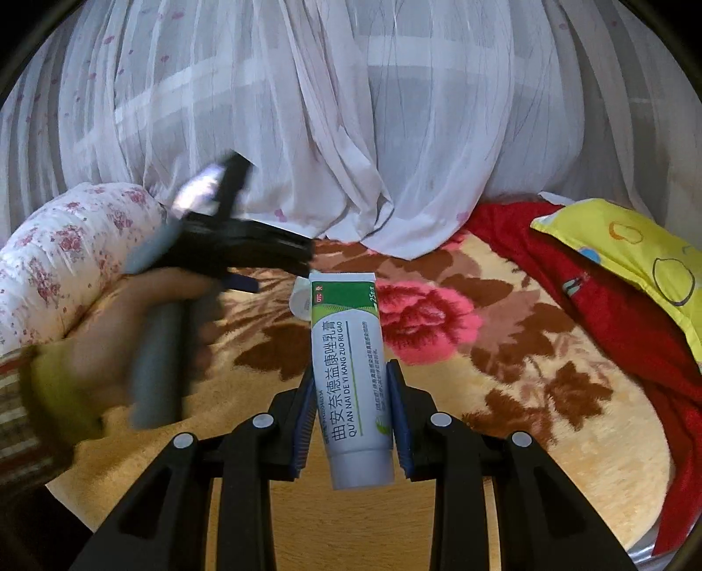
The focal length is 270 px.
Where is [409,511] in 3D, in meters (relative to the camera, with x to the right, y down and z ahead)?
(0.035, 0.128, 0.129)

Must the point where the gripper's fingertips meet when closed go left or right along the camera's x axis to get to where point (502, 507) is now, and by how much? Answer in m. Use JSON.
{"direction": "right", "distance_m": 0.041}

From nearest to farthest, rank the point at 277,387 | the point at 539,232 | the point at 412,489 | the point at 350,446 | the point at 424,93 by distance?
the point at 350,446, the point at 412,489, the point at 277,387, the point at 539,232, the point at 424,93

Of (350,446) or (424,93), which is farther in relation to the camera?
(424,93)

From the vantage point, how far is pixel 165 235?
0.402 ft

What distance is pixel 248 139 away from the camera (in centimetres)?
47.4

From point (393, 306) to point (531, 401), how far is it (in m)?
0.21

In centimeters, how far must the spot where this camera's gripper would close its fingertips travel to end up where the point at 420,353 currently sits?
16.9

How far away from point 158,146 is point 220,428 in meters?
0.70

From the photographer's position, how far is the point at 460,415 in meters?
0.19

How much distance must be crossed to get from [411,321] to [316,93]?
429 mm

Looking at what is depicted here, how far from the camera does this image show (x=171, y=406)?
0.396ft

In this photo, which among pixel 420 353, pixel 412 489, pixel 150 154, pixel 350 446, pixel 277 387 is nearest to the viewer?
pixel 350 446

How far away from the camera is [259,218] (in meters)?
0.58

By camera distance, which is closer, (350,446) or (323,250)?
(350,446)

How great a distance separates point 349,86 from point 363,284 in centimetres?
46.3

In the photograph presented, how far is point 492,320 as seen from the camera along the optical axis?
0.31m

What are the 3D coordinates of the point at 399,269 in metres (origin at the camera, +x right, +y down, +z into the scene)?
(0.078, -0.058, 0.447)

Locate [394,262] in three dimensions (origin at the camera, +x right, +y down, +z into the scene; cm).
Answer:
(7.2, -7.5, 47.2)

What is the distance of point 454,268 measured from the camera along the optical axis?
43.7cm

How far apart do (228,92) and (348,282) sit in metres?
0.60

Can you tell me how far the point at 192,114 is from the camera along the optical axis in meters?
0.43

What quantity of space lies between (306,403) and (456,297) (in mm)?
317

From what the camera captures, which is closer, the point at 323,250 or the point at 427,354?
the point at 427,354

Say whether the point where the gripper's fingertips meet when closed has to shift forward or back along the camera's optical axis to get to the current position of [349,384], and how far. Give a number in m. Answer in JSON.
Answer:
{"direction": "back", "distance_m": 0.030}

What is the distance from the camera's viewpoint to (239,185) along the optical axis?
0.18 m

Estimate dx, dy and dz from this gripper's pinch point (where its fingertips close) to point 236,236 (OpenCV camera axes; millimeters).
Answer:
(-76, -80, 30)
